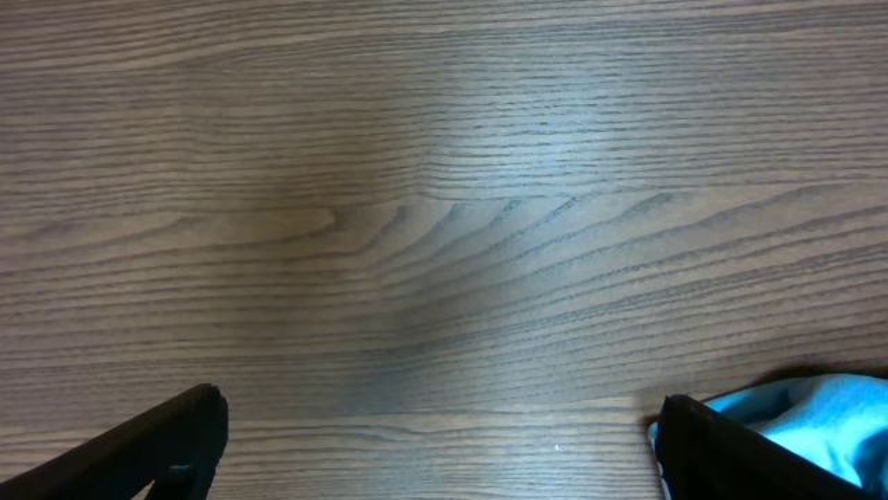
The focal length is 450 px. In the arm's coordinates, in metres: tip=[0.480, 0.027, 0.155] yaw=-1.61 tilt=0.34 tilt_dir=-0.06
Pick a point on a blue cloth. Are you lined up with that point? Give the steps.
Blue cloth: at (819, 414)
Spot straight below the gripper: (442, 278)
Offset right in the image ≈ 0.209 m
Offset up in the image ≈ -0.071 m
Image right, in the arm's axes = (cos(yaw), sin(yaw)) = (cos(-1.61), sin(-1.61)) = (-0.039, -0.999)
Image up, in the arm's axes = (-sin(yaw), cos(yaw)) = (0.999, -0.039)
Move = offset right * image right + offset up * image up = 0.209 * (-0.039, -0.999) + (-0.071) * (0.999, -0.039) = (-0.079, -0.206) m
Goal = tip + move = (0.480, 0.027) + (-0.079, -0.206) = (0.401, -0.179) m
Length of the move = sqrt((-0.079)^2 + (-0.206)^2) = 0.221 m
Lined up (within 0.02 m)? 0.221 >= 0.02, so no
